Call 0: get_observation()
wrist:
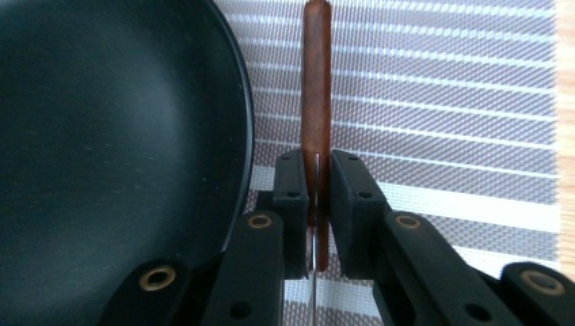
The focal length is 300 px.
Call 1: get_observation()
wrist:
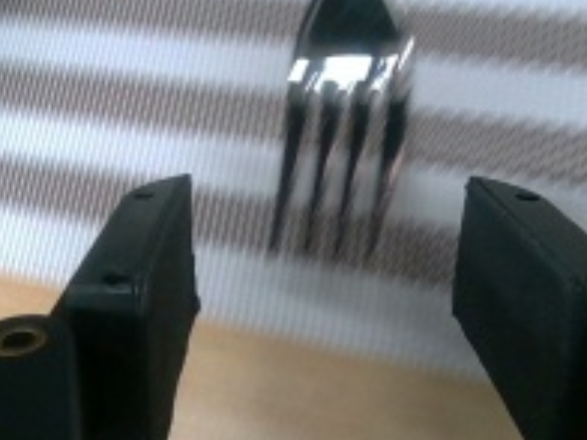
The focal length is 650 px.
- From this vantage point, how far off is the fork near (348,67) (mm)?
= 133
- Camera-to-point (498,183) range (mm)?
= 93
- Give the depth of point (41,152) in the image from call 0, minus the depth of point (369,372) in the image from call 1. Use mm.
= 30
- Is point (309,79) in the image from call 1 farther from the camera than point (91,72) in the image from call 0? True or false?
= false
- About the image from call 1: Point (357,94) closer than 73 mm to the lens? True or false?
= false
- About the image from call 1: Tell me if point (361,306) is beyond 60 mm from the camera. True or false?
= true
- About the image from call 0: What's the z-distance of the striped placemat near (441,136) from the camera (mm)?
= 138
